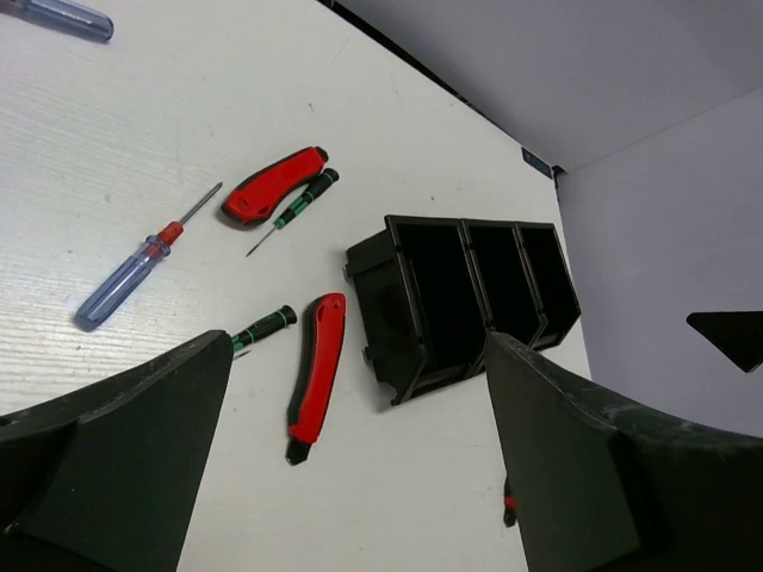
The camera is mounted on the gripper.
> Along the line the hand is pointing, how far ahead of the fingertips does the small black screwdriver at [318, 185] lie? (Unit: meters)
~0.312m
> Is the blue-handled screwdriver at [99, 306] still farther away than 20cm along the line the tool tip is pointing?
no
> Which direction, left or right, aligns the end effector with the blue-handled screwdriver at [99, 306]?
left
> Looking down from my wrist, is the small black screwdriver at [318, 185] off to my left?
yes
